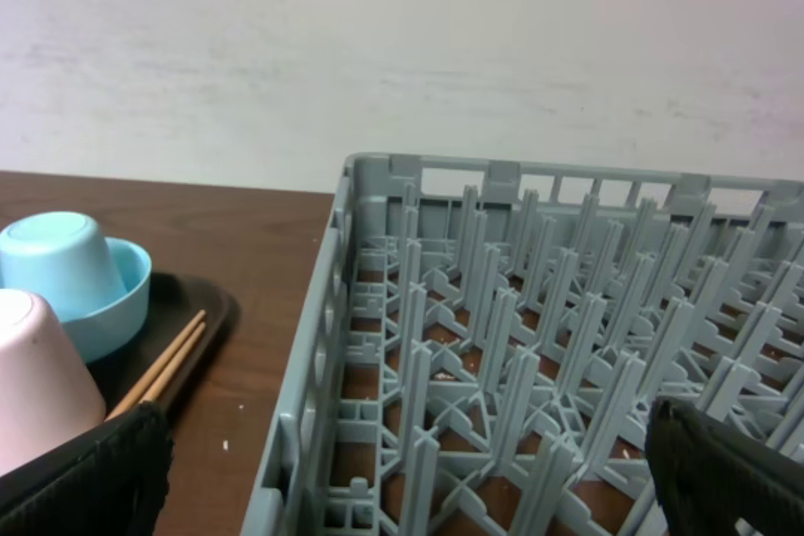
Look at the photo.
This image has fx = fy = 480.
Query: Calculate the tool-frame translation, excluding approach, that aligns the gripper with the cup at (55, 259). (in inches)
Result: Left by 8.3 in, then down by 1.8 in.
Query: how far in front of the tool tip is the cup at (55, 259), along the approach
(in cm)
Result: 19.4 cm.
